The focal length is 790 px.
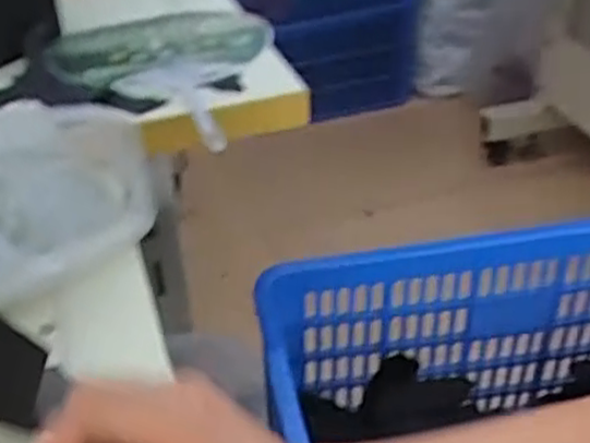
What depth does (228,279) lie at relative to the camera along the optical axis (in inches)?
66.39

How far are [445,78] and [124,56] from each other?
6.226 feet

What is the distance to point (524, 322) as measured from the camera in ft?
3.086

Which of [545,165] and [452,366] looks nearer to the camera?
[452,366]

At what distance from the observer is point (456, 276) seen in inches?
34.68

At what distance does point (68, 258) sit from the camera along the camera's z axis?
1.759ft

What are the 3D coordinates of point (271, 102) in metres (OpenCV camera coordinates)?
(-0.023, -0.109, 0.727)

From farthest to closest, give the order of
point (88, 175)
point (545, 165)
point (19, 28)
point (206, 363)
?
point (545, 165) → point (206, 363) → point (19, 28) → point (88, 175)

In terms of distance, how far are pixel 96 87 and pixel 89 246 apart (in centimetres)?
21.6

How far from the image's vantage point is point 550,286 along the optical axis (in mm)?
928

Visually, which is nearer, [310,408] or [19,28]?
[19,28]

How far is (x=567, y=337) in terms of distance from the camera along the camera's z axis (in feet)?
3.201

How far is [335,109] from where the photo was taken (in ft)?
8.521

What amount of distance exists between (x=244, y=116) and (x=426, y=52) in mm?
1879

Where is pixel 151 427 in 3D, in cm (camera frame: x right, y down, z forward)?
(-5.8, 8.4, 31.4)

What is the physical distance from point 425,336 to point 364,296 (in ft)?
0.318

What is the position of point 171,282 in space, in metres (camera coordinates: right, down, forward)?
(-0.173, 0.085, 1.094)

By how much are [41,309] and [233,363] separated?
1.947 ft

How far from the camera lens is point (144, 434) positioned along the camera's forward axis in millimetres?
312

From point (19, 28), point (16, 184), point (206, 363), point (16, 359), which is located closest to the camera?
point (16, 359)

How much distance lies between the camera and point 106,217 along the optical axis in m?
0.585

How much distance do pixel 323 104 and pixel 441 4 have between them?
474mm
